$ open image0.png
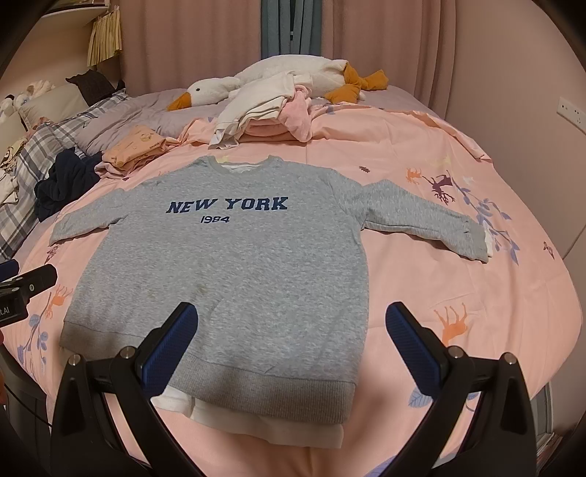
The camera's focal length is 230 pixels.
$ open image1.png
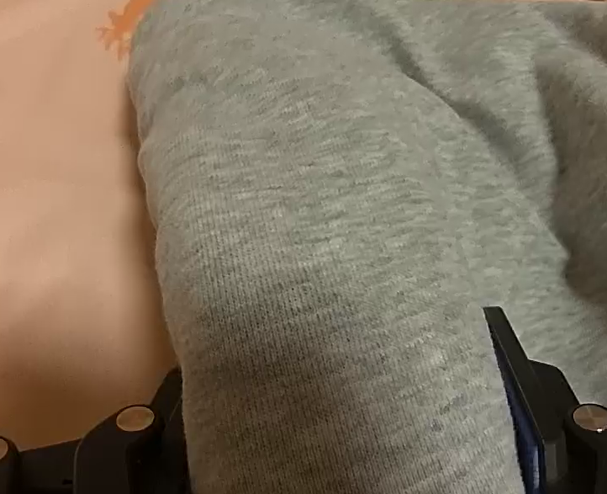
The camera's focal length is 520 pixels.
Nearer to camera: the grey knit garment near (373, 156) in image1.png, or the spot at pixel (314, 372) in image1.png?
the spot at pixel (314, 372) in image1.png
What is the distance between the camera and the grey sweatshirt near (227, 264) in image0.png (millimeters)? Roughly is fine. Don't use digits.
two hundred seventy-two millimetres
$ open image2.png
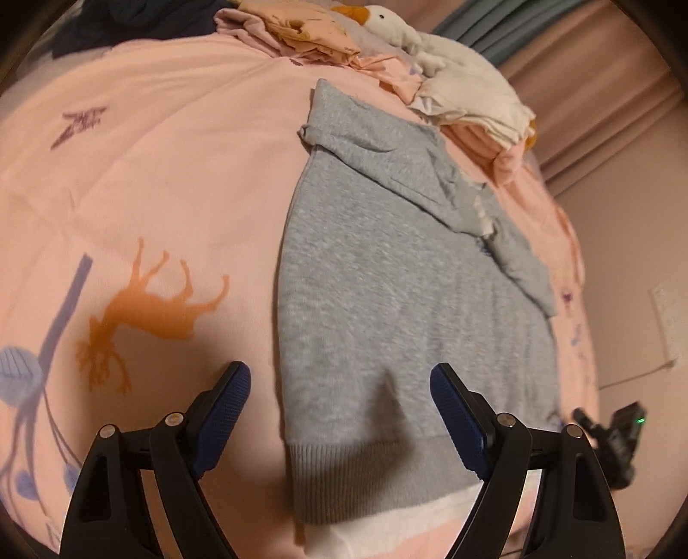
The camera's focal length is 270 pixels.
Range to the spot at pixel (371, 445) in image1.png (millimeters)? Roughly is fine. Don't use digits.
seventy-one millimetres
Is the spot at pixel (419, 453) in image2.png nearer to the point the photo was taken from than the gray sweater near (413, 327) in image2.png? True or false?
true
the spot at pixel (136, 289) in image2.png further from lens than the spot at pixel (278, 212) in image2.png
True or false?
false
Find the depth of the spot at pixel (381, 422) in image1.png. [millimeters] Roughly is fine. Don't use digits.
seventy-two millimetres
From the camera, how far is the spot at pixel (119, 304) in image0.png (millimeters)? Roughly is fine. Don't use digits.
two hundred twenty millimetres
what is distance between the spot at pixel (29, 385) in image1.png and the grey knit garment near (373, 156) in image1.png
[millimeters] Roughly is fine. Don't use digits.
one hundred eleven millimetres
